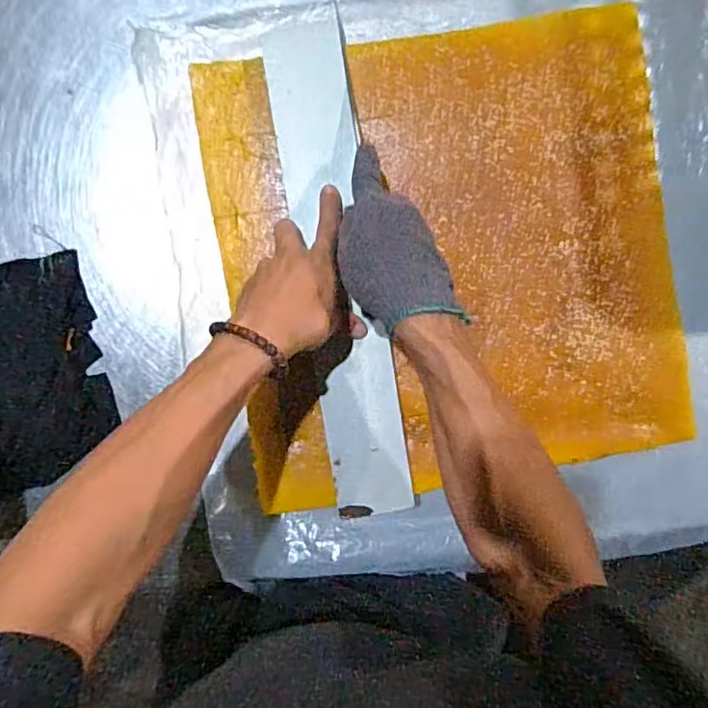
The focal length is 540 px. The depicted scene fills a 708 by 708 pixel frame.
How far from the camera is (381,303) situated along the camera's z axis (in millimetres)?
428

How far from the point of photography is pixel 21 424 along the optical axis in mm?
552

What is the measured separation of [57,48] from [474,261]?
44.1cm

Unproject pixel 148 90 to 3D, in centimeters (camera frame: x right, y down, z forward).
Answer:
(-19.4, -25.2, 53.5)

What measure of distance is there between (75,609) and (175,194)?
37.6 cm

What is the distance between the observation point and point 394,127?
502 millimetres

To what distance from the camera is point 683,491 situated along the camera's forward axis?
0.53 m

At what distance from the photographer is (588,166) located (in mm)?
499

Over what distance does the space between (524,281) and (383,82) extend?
8.92 inches

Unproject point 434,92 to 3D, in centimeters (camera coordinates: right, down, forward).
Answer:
(7.6, -24.3, 49.8)

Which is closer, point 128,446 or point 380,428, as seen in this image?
point 128,446

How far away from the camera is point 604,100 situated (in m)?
0.49

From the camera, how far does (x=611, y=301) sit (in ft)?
1.67

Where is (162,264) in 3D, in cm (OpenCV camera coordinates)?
(-18.5, -8.8, 54.8)

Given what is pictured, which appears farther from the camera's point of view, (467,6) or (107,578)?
(467,6)

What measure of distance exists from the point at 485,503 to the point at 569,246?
10.84 inches

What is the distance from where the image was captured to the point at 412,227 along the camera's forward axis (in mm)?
427

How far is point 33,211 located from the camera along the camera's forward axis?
0.55 metres

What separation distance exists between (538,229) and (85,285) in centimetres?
44.1

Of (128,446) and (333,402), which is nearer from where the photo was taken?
(128,446)

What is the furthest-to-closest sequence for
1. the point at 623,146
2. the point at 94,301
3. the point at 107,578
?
1. the point at 94,301
2. the point at 623,146
3. the point at 107,578

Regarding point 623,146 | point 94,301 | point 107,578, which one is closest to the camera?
point 107,578

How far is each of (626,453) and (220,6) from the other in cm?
58.3
